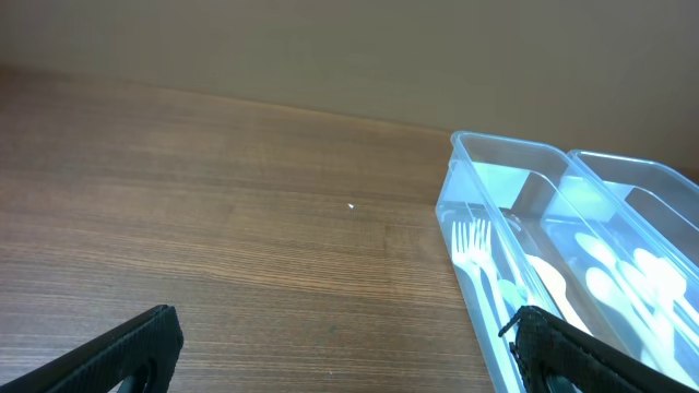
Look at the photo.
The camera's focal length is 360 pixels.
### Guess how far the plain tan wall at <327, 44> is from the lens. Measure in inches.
Close to 21.3 in.

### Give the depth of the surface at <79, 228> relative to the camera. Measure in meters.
Looks like 0.316 m.

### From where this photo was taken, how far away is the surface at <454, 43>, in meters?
About 0.542 m.

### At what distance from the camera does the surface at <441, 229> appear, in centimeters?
Around 39.5 cm.

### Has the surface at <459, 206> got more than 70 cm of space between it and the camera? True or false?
false

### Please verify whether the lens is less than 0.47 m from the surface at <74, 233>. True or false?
true

